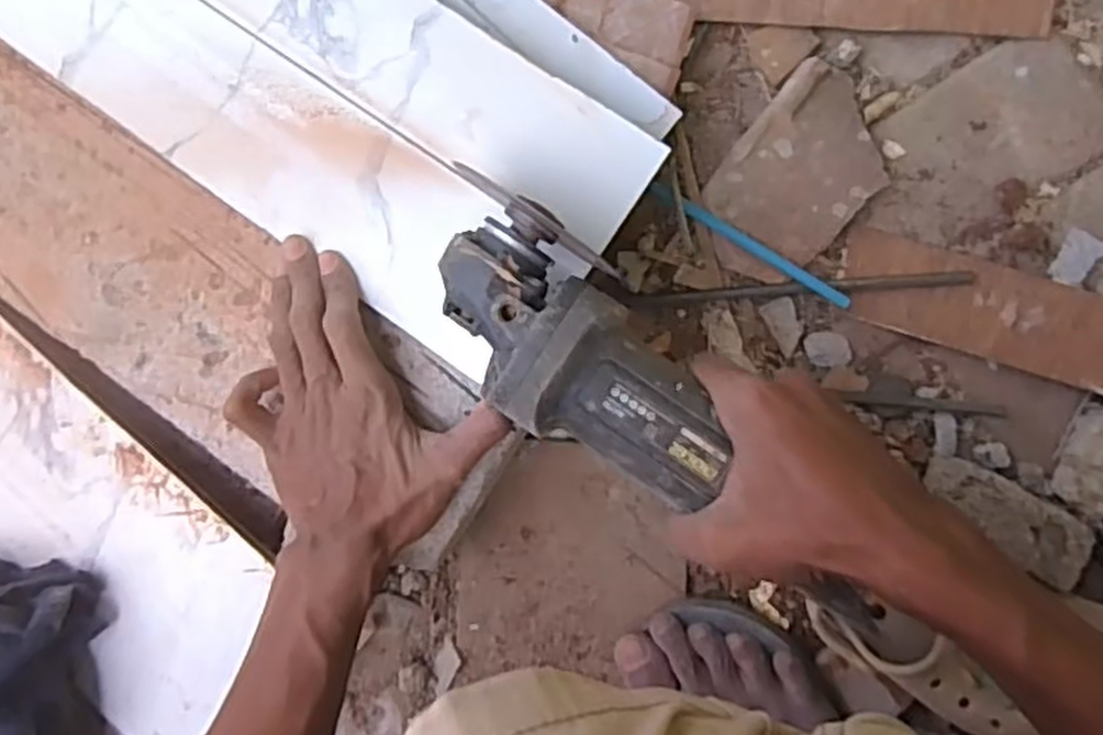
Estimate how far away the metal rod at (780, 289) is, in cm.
55.5
